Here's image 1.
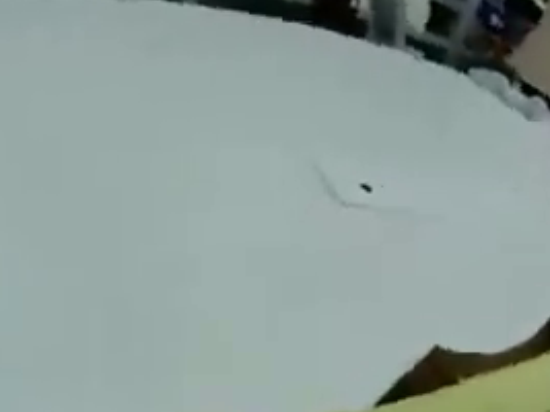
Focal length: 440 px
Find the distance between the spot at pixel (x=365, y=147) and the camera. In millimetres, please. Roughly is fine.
383 millimetres

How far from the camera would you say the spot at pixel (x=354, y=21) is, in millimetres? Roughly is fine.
1908 millimetres

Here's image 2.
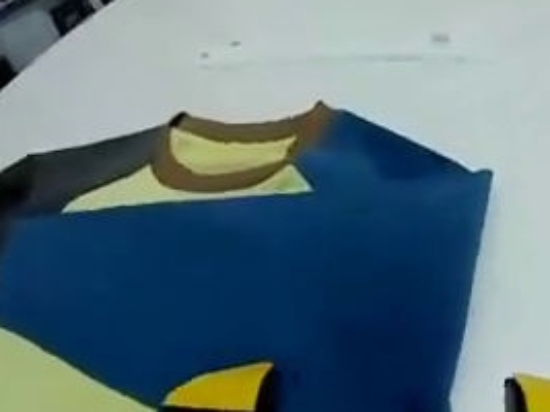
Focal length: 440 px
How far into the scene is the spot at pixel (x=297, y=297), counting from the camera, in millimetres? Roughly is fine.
186 millimetres

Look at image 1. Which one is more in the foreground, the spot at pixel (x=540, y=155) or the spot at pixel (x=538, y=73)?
The spot at pixel (x=540, y=155)

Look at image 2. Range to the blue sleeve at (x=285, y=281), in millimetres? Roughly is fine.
195 millimetres

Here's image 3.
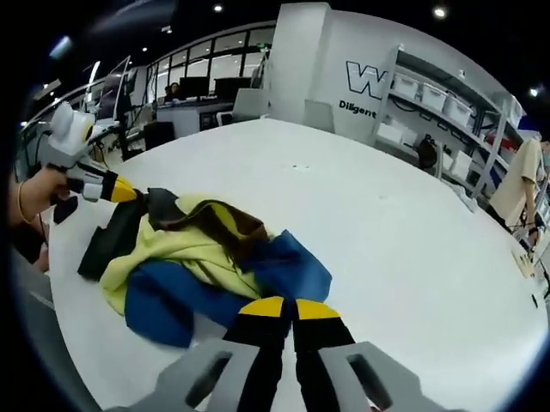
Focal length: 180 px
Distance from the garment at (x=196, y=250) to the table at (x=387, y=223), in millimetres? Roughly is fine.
324 millimetres

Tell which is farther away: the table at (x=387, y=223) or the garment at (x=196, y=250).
The table

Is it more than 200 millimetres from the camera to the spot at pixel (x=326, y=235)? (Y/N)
Y

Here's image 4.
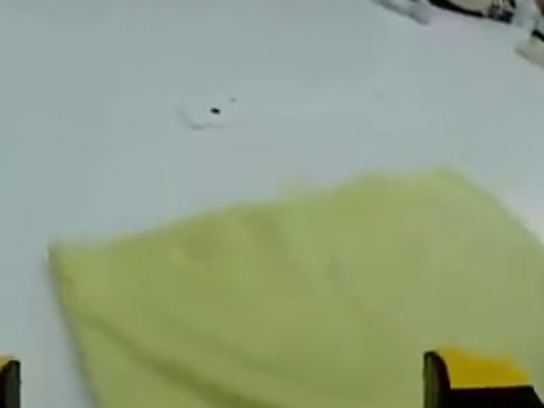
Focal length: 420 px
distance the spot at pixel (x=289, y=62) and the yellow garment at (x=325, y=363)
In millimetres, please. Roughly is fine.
412 millimetres

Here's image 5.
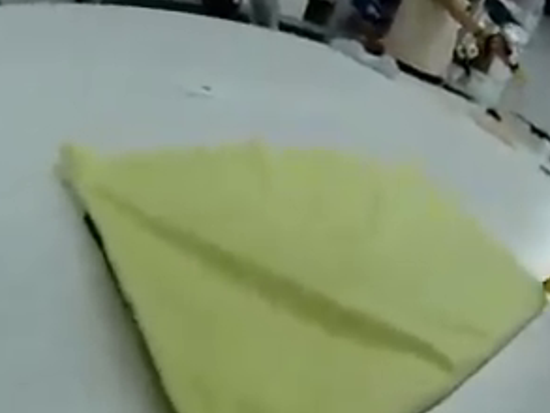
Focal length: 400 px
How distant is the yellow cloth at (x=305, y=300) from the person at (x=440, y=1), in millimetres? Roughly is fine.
1598 millimetres

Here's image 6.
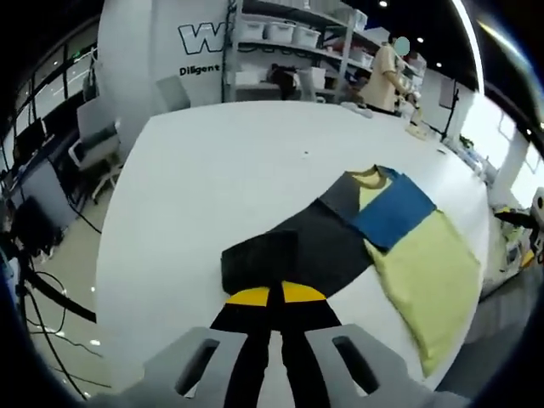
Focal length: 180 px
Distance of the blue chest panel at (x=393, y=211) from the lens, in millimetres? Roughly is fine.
315 millimetres

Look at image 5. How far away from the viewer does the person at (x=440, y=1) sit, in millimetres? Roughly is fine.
1346 millimetres

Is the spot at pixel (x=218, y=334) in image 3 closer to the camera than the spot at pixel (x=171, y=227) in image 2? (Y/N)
Y

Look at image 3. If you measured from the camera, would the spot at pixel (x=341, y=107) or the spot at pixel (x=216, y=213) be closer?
The spot at pixel (x=216, y=213)

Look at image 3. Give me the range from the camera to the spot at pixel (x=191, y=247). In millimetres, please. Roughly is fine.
160 millimetres

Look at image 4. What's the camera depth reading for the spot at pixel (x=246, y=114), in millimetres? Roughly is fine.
393 millimetres

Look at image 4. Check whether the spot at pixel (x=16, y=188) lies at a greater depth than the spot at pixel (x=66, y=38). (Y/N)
N

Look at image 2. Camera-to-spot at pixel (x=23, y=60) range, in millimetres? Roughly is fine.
1963 millimetres

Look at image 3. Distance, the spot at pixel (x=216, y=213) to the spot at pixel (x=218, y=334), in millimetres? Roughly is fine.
123 millimetres

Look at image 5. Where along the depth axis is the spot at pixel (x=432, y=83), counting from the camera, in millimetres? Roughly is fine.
1588 millimetres

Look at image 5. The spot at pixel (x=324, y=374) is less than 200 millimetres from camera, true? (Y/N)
Y

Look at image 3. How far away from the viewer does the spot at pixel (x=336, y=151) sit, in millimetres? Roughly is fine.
624 millimetres

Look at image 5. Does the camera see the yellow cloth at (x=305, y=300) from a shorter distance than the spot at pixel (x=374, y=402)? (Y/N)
N

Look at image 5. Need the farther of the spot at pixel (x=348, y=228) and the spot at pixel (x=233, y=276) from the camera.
The spot at pixel (x=348, y=228)

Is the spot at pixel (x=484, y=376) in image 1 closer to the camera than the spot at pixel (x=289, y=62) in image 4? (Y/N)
Y

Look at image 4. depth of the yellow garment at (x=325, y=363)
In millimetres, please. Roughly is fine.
206 millimetres

